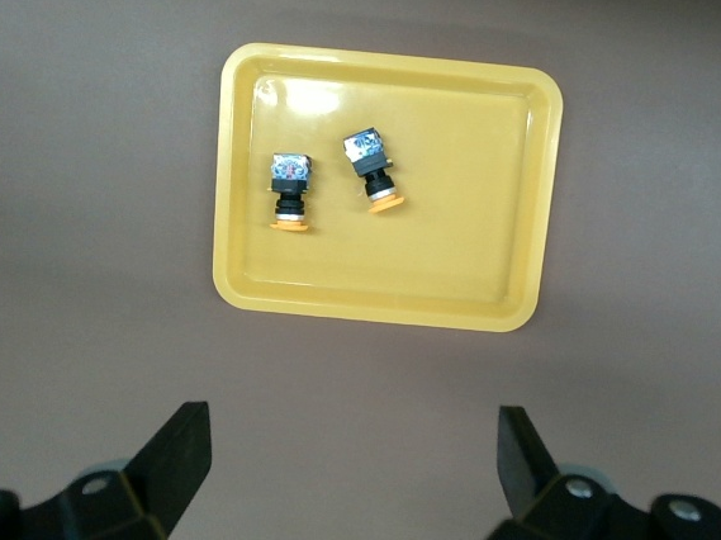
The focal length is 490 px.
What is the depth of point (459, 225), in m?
0.522
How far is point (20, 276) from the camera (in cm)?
52.9
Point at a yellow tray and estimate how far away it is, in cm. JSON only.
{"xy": [451, 257], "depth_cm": 52.7}
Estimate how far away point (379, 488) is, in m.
0.560
